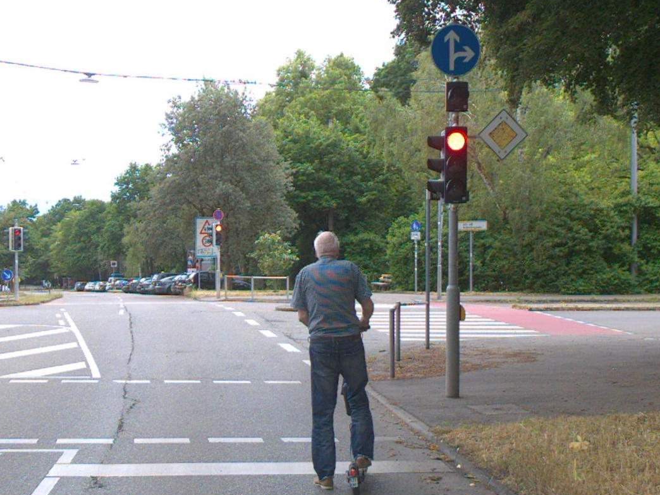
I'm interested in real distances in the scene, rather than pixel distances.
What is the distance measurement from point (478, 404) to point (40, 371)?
22.9 feet

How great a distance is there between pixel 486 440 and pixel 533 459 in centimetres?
127

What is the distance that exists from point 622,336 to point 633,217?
2225cm

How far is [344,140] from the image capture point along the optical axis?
62.0 metres

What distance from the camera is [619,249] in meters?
43.7

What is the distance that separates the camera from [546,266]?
141 feet

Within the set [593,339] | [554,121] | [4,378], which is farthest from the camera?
[554,121]

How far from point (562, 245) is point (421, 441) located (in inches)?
1370

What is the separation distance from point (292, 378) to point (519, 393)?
3604 mm

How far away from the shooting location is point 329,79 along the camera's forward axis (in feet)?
263

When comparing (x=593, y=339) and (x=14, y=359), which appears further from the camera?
(x=593, y=339)

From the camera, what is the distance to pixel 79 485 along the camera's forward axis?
727cm

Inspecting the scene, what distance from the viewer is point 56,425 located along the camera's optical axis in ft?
33.2

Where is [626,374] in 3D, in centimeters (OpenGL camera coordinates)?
(407, -167, -1425)

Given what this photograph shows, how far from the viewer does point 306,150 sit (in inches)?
2421

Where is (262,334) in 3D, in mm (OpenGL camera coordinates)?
(-1508, -1834, -22616)

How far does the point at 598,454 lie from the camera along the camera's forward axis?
7307 mm

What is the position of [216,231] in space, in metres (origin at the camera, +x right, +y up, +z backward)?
(-5.93, 0.79, -52.94)

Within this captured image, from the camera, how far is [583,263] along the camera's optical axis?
43.3 metres

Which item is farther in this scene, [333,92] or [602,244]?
[333,92]

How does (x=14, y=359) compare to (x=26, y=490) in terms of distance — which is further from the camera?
(x=14, y=359)

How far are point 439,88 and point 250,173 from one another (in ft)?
34.2

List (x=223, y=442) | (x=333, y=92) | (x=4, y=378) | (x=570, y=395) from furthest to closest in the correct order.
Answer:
(x=333, y=92), (x=4, y=378), (x=570, y=395), (x=223, y=442)
